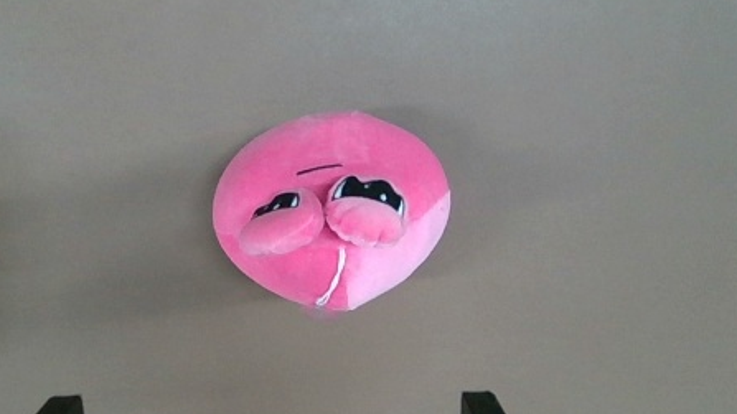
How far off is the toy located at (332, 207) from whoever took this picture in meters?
Looks like 0.419 metres.

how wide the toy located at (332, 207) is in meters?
It's about 0.169 metres across.

